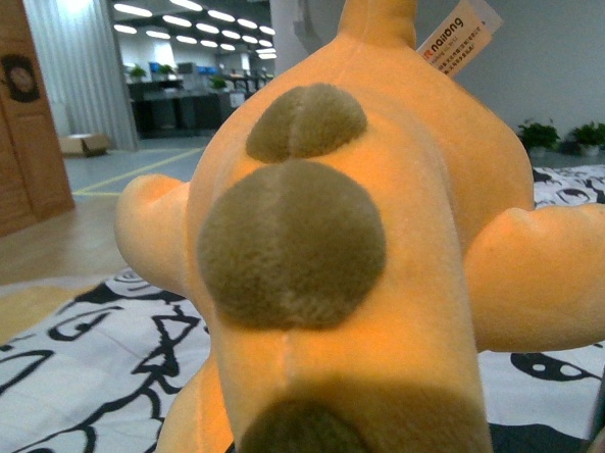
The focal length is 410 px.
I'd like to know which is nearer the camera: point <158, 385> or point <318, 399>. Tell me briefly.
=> Point <318, 399> is the nearer one.
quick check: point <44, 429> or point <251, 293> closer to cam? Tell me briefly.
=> I'd say point <251, 293>.
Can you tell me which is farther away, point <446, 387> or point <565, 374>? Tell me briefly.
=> That's point <565, 374>.
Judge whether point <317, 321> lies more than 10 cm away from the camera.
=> No
